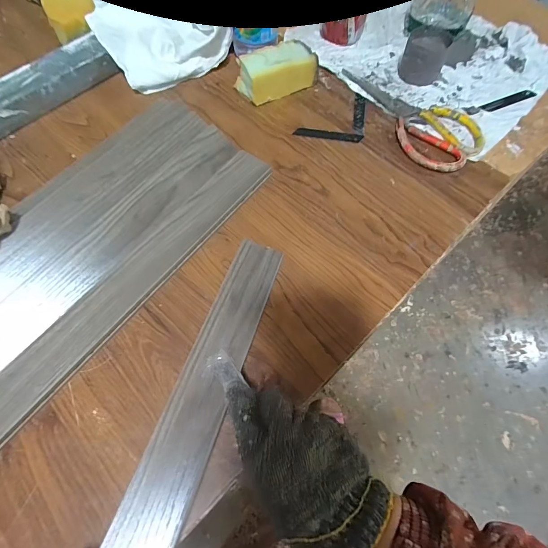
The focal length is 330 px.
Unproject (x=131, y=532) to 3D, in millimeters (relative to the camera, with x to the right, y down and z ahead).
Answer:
(-105, 191, 247)

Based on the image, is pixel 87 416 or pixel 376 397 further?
pixel 376 397

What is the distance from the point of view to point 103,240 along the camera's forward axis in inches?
14.77

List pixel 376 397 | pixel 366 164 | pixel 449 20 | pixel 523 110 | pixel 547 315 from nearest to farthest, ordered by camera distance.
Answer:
pixel 366 164 < pixel 523 110 < pixel 449 20 < pixel 376 397 < pixel 547 315

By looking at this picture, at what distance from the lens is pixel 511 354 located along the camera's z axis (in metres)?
1.245

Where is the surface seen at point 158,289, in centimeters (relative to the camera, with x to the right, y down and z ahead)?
(-12.8, 1.7, 37.2)

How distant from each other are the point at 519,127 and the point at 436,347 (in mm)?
917

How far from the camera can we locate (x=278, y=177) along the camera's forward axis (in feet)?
1.479

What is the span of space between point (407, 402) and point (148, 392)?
1.064 meters

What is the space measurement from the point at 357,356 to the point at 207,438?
99.3 cm

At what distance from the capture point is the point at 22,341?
33.2 centimetres

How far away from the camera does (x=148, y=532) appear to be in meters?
0.250

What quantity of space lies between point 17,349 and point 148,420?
148 millimetres

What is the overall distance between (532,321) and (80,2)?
1.627 metres

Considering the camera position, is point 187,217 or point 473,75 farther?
point 473,75

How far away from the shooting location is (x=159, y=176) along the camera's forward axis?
16.06 inches

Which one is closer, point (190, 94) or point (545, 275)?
point (190, 94)

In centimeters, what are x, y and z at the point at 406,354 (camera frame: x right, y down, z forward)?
(48.4, 29.7, 122.6)

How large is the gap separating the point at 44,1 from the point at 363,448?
1311mm

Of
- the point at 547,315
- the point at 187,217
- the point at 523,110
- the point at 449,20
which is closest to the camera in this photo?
the point at 187,217

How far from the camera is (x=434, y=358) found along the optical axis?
1.217 m

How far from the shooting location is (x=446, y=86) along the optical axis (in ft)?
1.779

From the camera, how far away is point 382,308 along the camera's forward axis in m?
0.368
